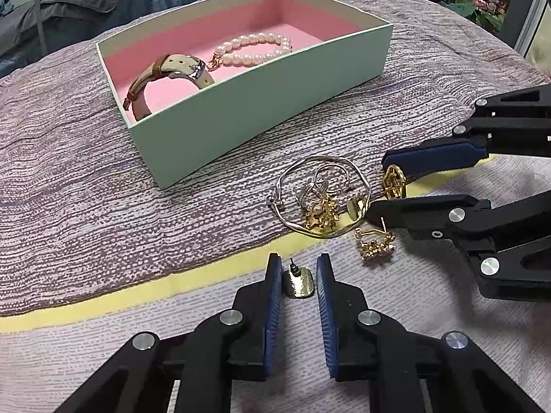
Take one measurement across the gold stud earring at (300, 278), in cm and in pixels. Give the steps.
True span ≈ 1.5 cm
Edge pixels: (292, 298), (305, 267)
Span in pixels = √((305 − 292)² + (298 − 267)²) = 34 px
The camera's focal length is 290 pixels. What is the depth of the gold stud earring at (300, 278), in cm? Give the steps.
Distance from the camera = focal length × true span ÷ span in pixels = 290 × 1.5 ÷ 34 = 12.8 cm
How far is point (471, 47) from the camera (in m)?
0.36
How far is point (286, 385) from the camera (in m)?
0.09
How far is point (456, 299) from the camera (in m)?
0.11
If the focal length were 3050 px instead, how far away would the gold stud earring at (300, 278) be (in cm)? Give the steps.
Distance from the camera = focal length × true span ÷ span in pixels = 3050 × 1.5 ÷ 34 = 134.6 cm
